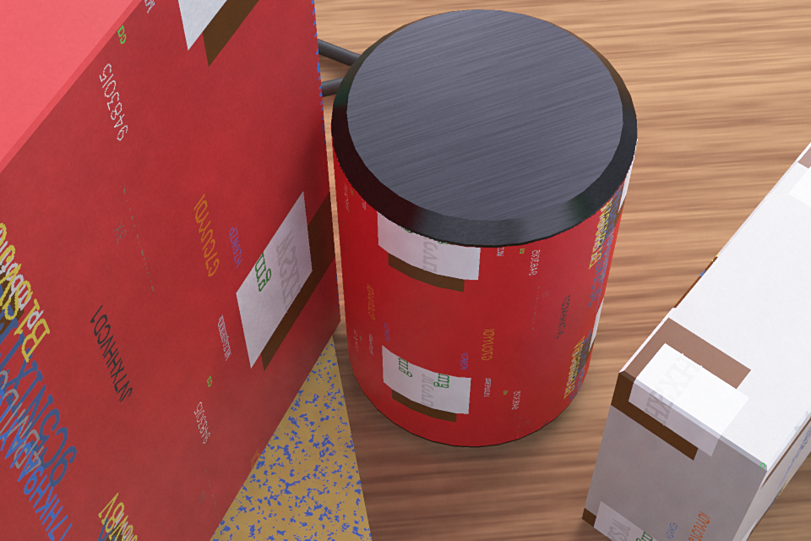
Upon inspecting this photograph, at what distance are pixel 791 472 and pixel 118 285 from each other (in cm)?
20.5

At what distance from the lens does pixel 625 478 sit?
34.9 centimetres

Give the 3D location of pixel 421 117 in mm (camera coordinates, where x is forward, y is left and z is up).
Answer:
(324, -4, 36)

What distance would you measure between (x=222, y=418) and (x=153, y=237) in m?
0.090

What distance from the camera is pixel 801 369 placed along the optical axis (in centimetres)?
31.4

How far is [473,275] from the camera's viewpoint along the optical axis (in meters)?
0.318

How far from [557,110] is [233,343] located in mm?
98

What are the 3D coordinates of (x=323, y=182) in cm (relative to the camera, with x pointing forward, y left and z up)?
(35.7, 2.1, 2.3)

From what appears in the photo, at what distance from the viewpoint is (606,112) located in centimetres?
32.4

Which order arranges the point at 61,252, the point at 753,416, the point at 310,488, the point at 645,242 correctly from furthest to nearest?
the point at 645,242 > the point at 310,488 > the point at 753,416 > the point at 61,252

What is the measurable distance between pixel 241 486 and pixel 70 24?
189 millimetres

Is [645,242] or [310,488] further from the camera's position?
[645,242]

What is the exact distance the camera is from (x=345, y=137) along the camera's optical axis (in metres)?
0.322

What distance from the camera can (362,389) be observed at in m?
0.401

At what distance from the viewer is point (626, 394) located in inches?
12.56

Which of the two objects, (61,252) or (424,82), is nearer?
(61,252)

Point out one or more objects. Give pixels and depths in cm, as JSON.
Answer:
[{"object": "can", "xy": [477, 219], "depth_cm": 30.7}]

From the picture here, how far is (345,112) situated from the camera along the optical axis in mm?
325
